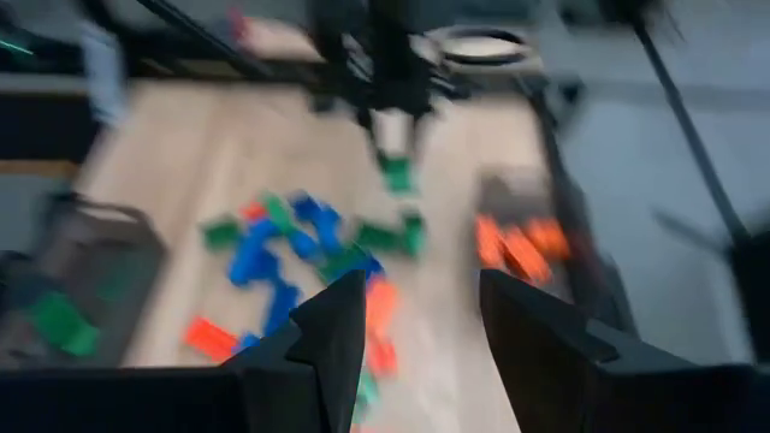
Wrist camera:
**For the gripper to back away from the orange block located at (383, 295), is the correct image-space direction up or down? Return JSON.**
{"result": "up"}

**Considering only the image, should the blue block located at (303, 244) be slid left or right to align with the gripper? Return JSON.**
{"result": "right"}

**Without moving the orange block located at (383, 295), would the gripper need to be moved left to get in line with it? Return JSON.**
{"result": true}

